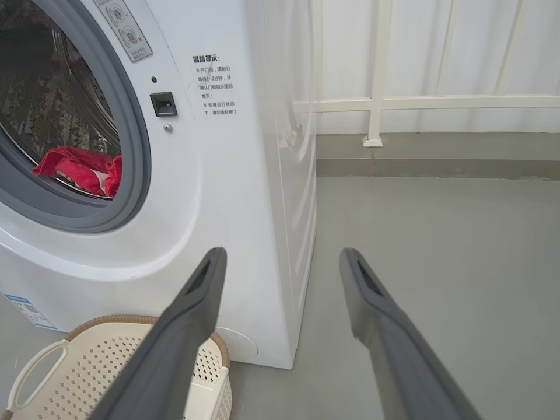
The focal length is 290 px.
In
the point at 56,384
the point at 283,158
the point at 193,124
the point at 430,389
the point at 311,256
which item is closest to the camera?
the point at 430,389

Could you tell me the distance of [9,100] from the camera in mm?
484

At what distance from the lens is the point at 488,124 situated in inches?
47.45

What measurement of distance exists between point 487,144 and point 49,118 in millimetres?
1397

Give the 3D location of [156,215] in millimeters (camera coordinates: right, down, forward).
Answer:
(-161, 8, 367)

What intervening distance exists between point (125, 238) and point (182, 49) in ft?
0.926

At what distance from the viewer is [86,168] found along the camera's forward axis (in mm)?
460

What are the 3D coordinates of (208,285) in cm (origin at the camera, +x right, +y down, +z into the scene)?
(-2.2, 2.4, 8.6)

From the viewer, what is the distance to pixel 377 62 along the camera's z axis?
1.077 meters

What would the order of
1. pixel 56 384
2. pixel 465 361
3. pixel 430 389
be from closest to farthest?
pixel 430 389
pixel 56 384
pixel 465 361

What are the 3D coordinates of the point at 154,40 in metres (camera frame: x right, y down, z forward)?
(-0.106, -0.143, 0.247)

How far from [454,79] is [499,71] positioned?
0.145m

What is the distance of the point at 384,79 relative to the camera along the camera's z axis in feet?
3.628

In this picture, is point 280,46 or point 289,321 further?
point 289,321

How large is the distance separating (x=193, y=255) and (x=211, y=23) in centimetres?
25.3

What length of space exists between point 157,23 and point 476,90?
4.064 feet

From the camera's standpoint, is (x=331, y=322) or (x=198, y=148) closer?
(x=198, y=148)

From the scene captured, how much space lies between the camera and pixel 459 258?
2.391 feet

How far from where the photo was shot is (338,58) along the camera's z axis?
114.0cm

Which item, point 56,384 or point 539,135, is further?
point 539,135

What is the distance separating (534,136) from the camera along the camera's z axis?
1.143 meters

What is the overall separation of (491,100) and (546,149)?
0.267 m

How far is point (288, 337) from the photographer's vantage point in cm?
44.0
